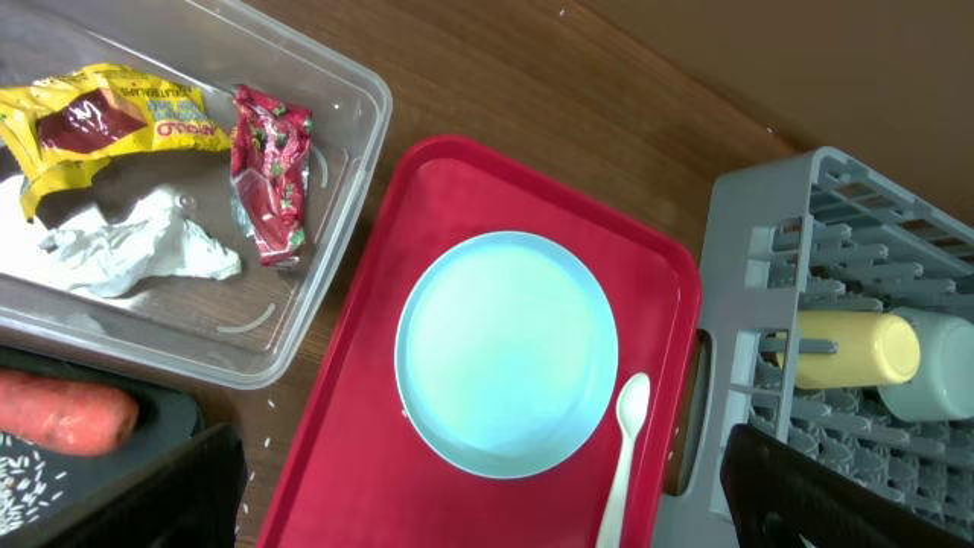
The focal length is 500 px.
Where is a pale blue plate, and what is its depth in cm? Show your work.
Location: (506, 337)
Edge pixels: (506, 232), (506, 477)
Span in the image = 477 − 232 = 245 px
Physical span ≈ 18.6 cm
Distance = focal length × physical span ÷ span in the image = 500 × 18.6 ÷ 245 = 38.0 cm
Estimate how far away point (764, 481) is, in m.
0.08
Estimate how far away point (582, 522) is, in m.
0.40
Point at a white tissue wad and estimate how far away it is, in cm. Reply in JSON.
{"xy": [157, 244], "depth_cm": 30.0}
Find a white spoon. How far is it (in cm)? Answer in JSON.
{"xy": [633, 396], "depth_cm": 42.4}
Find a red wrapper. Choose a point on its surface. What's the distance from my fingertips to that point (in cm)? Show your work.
Where the fingertips would meet: at (482, 450), depth ≈ 9.5 cm
Red wrapper: at (271, 131), depth ≈ 32.9 cm
Ahead = object depth − fingertip depth = 32.9 − 9.5 = 23.4 cm
Right of the fingertips ≈ -14.3 cm
Down from the fingertips ≈ -13.0 cm
Straight-line distance = √(ahead² + right² + down²) = √(23.4² + (-14.3)² + (-13.0)²) = 30.3 cm
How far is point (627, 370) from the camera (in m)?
0.44
